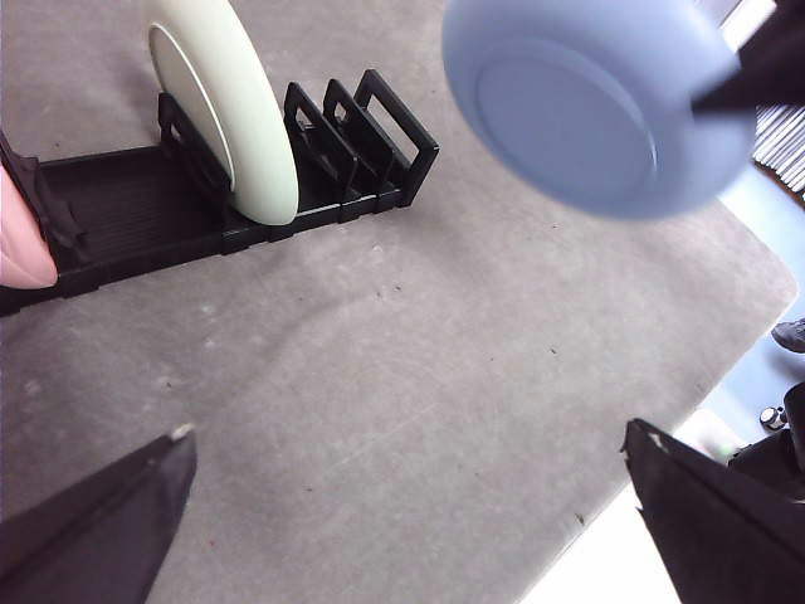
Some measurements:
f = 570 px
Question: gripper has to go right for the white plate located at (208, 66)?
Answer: Nope

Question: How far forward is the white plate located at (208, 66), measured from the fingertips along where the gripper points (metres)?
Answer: 0.269 metres

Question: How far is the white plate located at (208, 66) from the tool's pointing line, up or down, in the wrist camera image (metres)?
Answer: Up 0.084 metres

